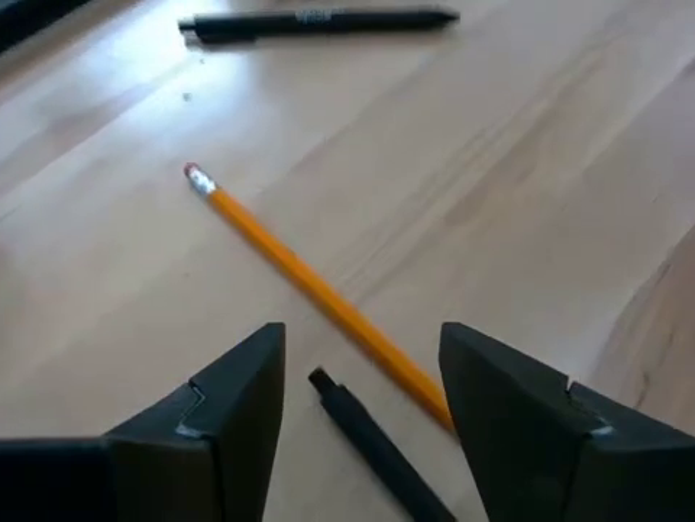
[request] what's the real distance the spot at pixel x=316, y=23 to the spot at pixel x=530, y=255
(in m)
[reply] approximately 0.157 meters
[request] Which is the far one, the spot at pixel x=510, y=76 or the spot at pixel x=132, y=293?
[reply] the spot at pixel x=510, y=76
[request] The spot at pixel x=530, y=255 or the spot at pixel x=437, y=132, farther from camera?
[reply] the spot at pixel x=437, y=132
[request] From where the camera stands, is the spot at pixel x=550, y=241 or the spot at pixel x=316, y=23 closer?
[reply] the spot at pixel x=550, y=241
